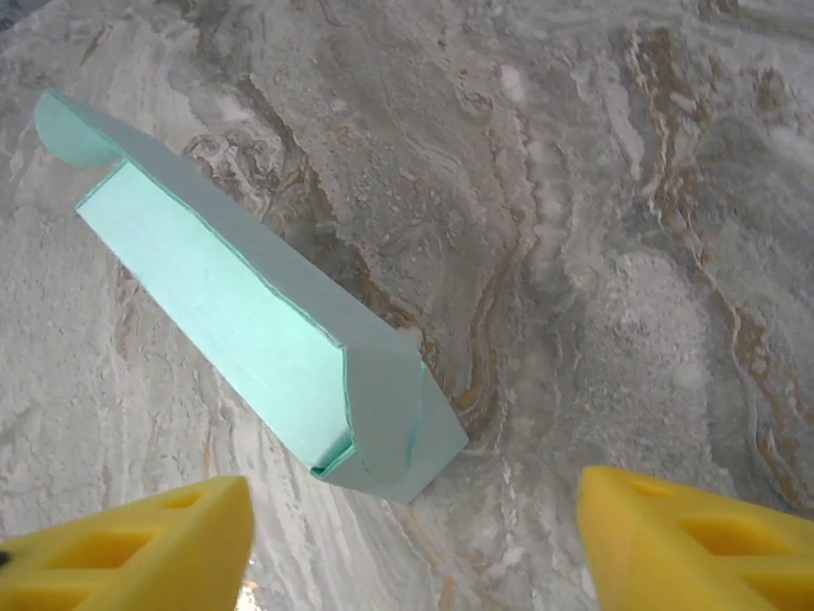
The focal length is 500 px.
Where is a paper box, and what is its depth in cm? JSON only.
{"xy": [275, 346], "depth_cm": 13.9}
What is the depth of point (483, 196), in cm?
27.5
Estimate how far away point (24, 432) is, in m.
0.274
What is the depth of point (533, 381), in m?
0.226
